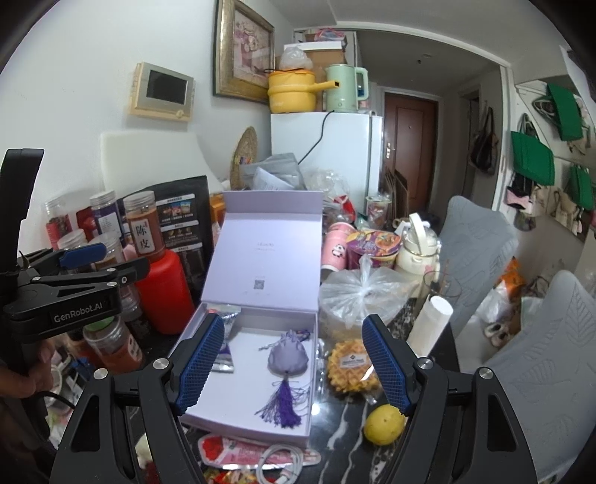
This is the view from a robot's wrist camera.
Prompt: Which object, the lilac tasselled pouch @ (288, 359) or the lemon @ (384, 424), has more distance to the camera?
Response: My answer is the lilac tasselled pouch.

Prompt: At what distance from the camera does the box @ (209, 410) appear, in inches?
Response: I'd say 10.6 in.

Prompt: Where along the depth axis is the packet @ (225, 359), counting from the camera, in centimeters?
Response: Looks like 34.2 cm.

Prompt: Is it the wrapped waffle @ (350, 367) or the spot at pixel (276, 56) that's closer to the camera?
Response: The closer one is the wrapped waffle @ (350, 367).

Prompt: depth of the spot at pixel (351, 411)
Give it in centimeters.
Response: Looks like 27.4 cm.

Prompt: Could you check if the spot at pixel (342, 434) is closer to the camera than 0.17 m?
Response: No.

